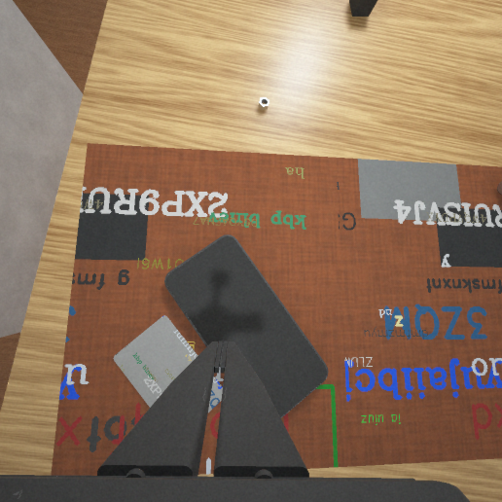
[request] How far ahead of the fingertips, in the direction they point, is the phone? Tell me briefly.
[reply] Roughly 0.038 m ahead of the tips.
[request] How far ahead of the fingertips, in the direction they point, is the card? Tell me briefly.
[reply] Roughly 0.032 m ahead of the tips.
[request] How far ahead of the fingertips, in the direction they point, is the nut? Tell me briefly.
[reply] Roughly 0.090 m ahead of the tips.
